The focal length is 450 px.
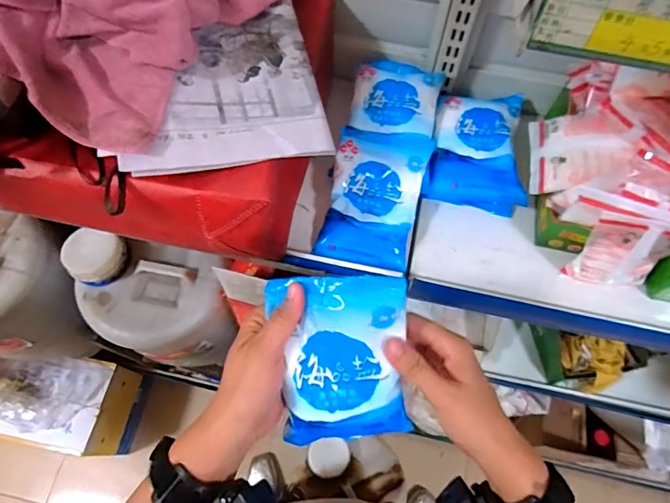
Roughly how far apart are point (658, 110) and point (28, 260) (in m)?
0.956

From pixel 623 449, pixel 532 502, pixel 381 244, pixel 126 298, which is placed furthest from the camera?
pixel 623 449

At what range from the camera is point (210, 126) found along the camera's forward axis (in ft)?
1.419

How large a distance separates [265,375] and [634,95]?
0.471 metres

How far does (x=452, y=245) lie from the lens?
0.562 m

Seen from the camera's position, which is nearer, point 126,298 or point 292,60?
point 292,60

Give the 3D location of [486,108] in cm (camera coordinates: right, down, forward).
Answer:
(20.0, -18.9, 59.1)

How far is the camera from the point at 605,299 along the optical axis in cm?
53.3

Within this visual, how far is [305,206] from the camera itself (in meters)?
0.585

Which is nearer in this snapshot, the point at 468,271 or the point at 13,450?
the point at 468,271

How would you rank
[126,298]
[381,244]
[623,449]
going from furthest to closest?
1. [623,449]
2. [126,298]
3. [381,244]

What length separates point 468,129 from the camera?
579 mm

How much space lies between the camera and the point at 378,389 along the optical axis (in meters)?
0.354

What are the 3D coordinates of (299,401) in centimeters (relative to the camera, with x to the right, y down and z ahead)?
(-2.8, 11.8, 35.8)

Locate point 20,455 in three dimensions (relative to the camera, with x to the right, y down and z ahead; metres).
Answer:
(-0.960, 0.622, 1.405)

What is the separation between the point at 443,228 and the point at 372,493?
0.750 m

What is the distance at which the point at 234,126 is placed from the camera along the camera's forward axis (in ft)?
1.441

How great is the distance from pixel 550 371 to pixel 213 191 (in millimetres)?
733

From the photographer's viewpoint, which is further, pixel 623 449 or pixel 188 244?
pixel 623 449

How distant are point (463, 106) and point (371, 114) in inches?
5.12

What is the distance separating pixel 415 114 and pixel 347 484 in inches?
32.88

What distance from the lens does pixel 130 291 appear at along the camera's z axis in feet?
2.592

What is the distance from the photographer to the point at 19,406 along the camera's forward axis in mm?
1112
